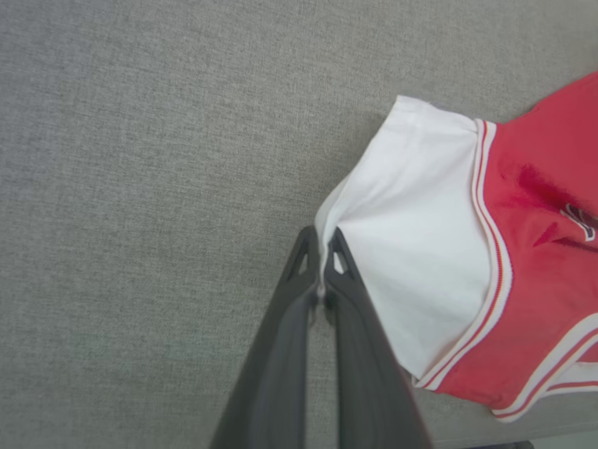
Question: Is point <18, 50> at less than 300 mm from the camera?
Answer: Yes.

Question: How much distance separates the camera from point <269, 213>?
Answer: 157 mm from the camera.

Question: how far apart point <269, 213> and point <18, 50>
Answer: Around 138 mm.

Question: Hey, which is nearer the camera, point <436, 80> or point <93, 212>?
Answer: Looks like point <93, 212>.

